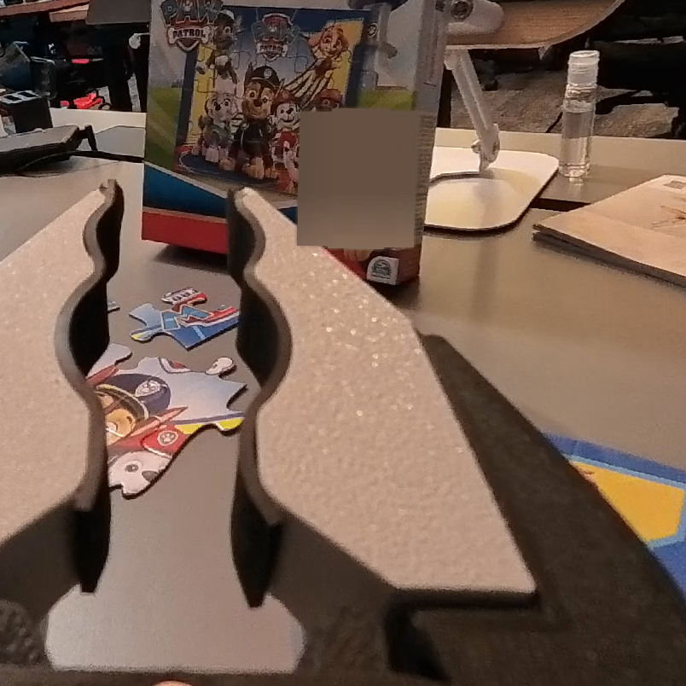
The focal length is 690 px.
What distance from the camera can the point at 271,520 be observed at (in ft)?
0.242

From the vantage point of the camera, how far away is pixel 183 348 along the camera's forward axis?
355mm

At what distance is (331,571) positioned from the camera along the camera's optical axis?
7.2 cm

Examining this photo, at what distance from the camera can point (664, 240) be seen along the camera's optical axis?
43.4 centimetres

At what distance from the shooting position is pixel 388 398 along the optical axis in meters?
0.088

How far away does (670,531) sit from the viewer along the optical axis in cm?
26.0

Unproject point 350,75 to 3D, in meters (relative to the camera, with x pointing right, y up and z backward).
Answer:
(0.001, 0.146, -0.366)

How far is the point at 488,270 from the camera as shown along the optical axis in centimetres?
42.3

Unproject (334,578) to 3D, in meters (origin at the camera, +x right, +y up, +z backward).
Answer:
(-0.002, -0.022, -0.073)

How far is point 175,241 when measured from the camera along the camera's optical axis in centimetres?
43.7

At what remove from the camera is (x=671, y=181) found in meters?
0.506
